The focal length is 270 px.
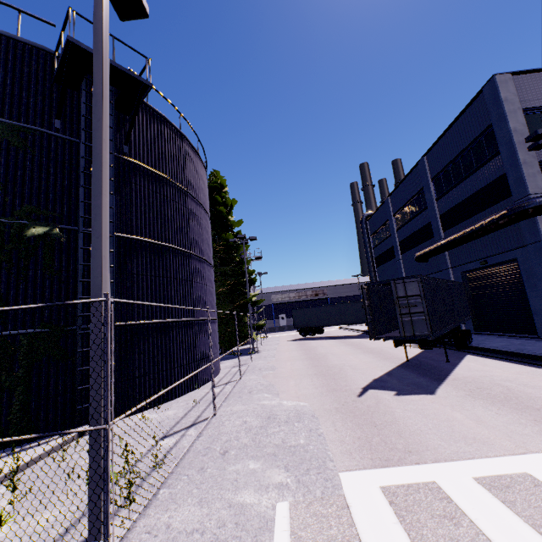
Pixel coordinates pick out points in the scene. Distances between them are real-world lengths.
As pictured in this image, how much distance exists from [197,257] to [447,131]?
2084cm

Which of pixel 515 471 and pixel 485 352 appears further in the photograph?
pixel 485 352

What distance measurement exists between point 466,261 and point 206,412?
20.8 m

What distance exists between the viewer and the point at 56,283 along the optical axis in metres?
8.00

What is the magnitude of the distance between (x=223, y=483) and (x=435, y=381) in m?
8.10

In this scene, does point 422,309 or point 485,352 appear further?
point 485,352

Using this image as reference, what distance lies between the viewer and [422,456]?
4.86 m

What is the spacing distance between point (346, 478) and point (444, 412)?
12.2 ft

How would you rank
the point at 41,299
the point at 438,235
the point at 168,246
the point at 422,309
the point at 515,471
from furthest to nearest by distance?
the point at 438,235, the point at 168,246, the point at 422,309, the point at 41,299, the point at 515,471

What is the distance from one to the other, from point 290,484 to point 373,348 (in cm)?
1597

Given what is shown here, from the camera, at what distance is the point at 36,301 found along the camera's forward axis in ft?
25.0

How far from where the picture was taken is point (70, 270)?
8305mm

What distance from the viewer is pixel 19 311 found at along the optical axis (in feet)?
24.1

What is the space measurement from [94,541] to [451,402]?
8052mm

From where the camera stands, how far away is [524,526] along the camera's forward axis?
3.18m

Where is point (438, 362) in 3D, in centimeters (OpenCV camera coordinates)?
(761, 414, 1233)

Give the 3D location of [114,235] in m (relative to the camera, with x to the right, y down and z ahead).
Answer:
(-5.20, -1.17, 9.02)

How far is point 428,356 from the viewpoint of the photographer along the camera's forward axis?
13734mm

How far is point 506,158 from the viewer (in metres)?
15.5

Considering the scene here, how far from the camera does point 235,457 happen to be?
5.30 metres

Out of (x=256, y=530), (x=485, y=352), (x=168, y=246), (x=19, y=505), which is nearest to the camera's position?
(x=256, y=530)

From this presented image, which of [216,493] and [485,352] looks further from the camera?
[485,352]

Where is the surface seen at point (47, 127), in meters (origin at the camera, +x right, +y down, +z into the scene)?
(-7.12, -4.58, 8.65)
